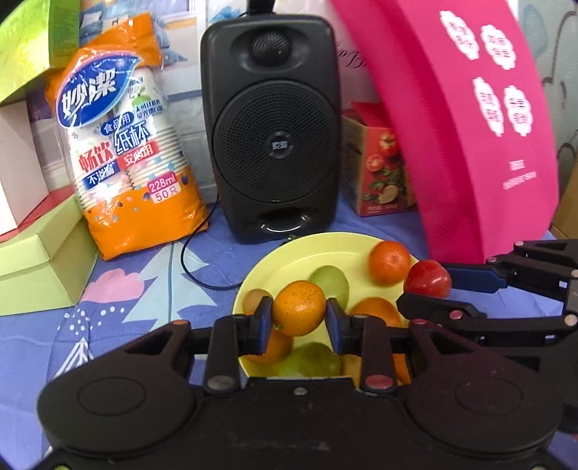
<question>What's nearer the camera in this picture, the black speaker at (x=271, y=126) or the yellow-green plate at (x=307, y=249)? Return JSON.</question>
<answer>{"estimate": "black speaker"}</answer>
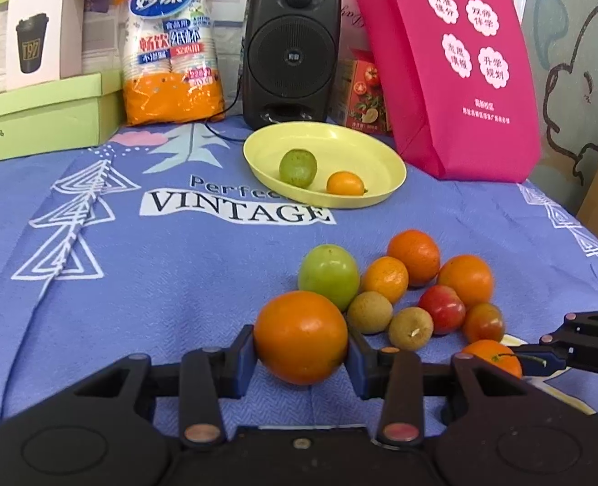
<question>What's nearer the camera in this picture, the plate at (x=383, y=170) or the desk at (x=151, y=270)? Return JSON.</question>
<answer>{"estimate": "desk"}</answer>
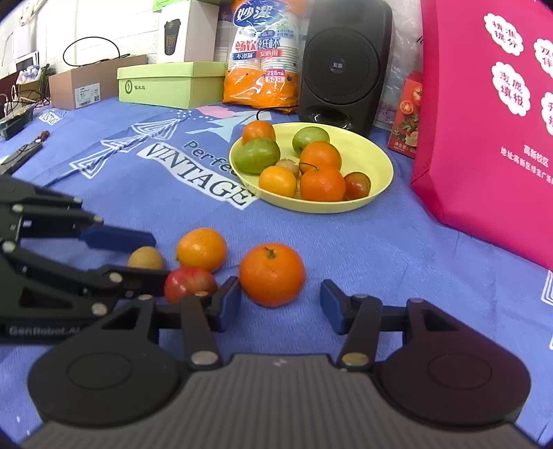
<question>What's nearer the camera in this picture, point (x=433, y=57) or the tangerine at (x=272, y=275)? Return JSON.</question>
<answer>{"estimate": "tangerine at (x=272, y=275)"}</answer>
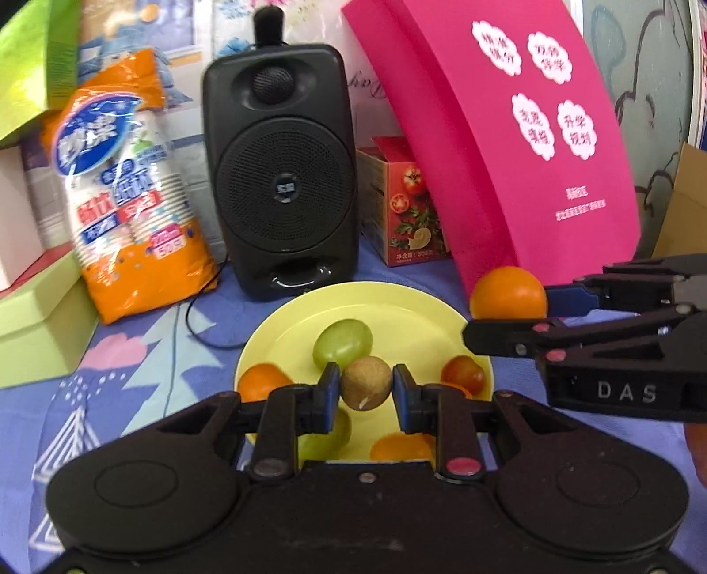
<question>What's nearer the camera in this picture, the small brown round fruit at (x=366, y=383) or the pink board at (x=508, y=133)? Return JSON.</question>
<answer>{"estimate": "small brown round fruit"}</answer>
